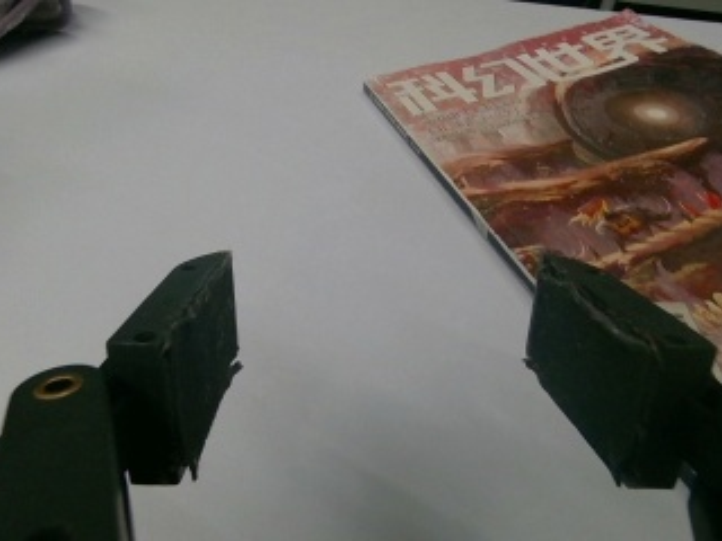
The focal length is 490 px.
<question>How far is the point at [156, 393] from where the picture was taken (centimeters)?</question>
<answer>6.8</answer>
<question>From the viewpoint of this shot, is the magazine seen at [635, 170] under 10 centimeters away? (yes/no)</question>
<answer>No</answer>
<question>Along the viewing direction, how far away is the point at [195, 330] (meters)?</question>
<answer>0.077</answer>
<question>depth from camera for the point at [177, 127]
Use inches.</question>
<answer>10.7</answer>
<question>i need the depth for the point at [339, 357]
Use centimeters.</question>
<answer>16.3</answer>
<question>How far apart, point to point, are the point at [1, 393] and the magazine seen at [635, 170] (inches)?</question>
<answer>10.2</answer>
